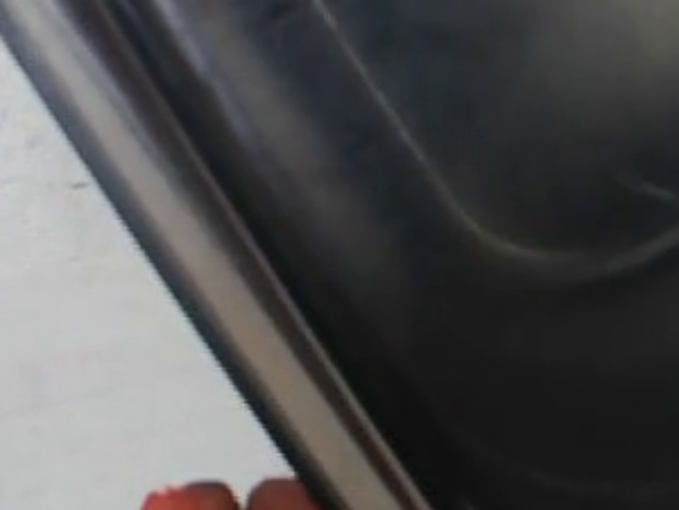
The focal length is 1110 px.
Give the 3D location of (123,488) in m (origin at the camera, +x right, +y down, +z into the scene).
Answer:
(-0.039, 0.042, 0.199)

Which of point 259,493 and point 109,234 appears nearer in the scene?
point 259,493

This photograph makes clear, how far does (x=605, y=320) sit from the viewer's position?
190 mm

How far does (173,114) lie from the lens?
0.174 m

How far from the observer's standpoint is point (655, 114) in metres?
0.178

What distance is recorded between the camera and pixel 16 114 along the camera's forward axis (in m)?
0.172

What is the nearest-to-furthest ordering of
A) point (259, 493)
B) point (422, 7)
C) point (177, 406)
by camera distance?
point (259, 493), point (422, 7), point (177, 406)

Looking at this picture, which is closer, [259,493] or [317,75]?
[259,493]

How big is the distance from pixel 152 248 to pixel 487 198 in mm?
55

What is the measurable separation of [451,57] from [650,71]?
0.030 m

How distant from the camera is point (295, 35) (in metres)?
0.171

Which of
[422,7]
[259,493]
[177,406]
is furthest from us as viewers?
[177,406]

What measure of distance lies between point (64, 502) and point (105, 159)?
0.066 meters

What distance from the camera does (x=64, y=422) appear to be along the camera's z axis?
0.634ft

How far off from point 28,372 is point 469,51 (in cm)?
9.1

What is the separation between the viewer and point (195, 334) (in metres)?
0.188

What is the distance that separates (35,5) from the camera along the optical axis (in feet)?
0.544

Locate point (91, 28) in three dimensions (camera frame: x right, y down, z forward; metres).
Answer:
(-0.038, -0.035, 0.168)

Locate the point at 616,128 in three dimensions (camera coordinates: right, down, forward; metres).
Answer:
(0.042, -0.020, 0.178)

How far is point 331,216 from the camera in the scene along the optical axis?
0.182 metres

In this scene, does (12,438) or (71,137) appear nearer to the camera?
(71,137)

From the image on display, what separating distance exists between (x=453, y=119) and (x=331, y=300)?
0.036 meters

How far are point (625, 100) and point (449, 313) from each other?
1.71 inches
